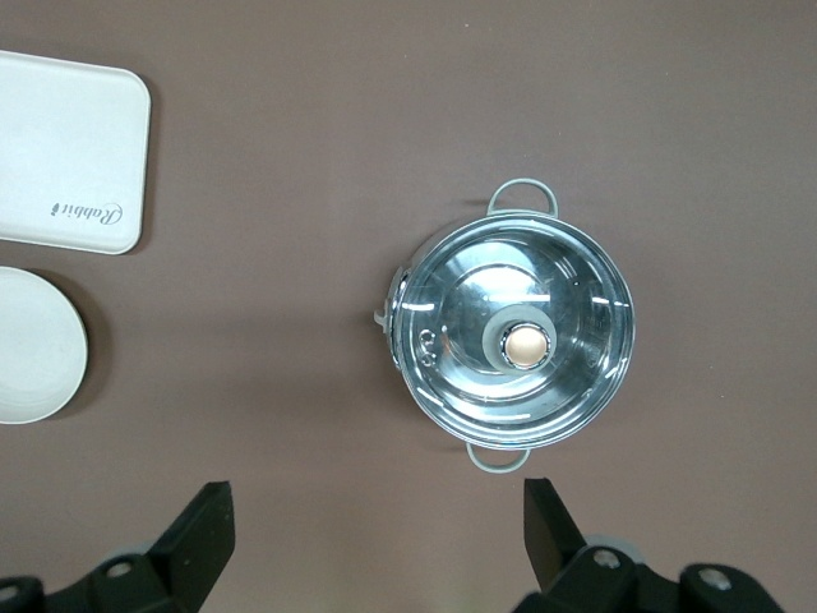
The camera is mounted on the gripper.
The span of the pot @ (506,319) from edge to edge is 243 millimeters.
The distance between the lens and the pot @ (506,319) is 462 millimeters.
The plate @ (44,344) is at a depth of 615 millimeters.
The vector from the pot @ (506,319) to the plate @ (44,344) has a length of 573 millimeters.
